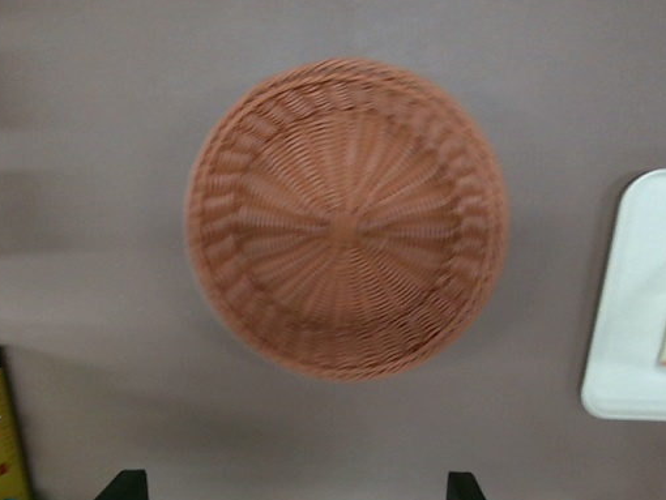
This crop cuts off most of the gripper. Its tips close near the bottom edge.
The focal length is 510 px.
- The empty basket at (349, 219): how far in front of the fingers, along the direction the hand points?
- 35.9 cm
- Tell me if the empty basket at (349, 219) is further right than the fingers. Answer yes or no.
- Yes
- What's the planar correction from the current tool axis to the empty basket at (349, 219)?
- 2.4 cm right, then 9.1 cm up
